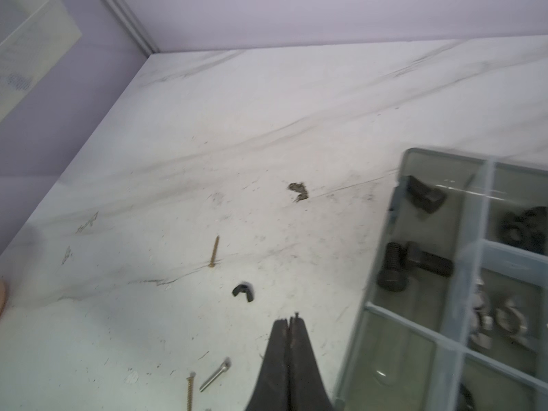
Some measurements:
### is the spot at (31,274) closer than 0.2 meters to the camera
nope

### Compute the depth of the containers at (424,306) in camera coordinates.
20.6 centimeters

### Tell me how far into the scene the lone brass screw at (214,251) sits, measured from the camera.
30.6 centimeters

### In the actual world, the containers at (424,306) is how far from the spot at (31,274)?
57.6 centimeters

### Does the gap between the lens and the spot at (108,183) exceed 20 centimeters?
yep

